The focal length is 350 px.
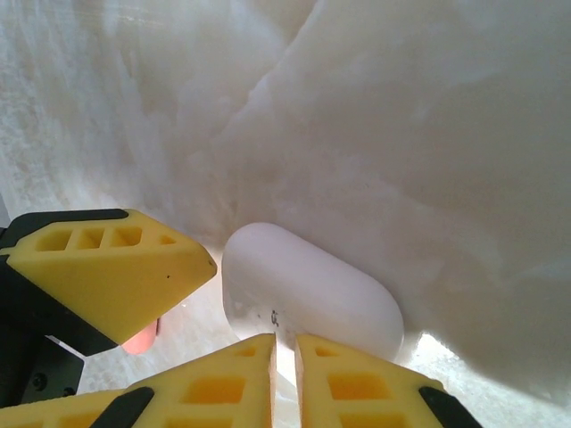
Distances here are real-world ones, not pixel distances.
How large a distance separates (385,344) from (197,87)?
104mm

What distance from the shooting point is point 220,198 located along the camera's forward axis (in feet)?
0.446

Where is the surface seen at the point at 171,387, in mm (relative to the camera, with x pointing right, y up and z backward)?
(-21, -31, -64)

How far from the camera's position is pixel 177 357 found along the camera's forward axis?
21.7 centimetres

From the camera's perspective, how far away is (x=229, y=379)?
0.230 feet

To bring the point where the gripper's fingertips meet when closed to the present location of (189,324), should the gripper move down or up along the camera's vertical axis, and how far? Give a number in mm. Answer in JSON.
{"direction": "down", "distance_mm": 22}

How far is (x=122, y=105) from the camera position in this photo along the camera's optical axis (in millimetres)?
170

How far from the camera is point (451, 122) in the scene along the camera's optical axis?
0.072m

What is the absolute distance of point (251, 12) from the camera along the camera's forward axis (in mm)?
100

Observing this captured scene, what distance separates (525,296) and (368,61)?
6.1 cm

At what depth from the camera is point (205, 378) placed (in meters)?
0.070

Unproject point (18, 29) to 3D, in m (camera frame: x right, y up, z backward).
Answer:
(-0.187, 0.131, -0.243)

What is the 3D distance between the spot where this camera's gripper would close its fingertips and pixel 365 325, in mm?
23

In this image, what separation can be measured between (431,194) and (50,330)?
0.424 feet

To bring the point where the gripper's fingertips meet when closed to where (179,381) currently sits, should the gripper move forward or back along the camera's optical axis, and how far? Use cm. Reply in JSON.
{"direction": "back", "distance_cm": 2.7}

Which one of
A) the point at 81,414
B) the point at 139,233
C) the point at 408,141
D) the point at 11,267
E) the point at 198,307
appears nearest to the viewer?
the point at 81,414

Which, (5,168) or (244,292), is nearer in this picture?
(244,292)

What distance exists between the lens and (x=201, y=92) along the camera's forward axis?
12.5 cm

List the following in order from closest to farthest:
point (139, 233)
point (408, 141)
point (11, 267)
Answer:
point (408, 141) → point (11, 267) → point (139, 233)

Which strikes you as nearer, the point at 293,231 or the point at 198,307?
the point at 293,231

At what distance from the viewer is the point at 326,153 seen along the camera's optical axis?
9.6 centimetres

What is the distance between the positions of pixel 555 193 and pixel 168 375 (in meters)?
0.081

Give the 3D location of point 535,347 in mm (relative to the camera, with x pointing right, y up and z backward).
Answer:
(53, -28, -74)

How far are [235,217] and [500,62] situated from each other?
0.312 ft

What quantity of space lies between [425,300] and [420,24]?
64mm

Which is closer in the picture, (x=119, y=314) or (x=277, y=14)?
(x=277, y=14)

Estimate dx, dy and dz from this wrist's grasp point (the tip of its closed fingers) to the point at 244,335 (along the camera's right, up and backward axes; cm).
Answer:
(-1.4, -0.3, -2.2)
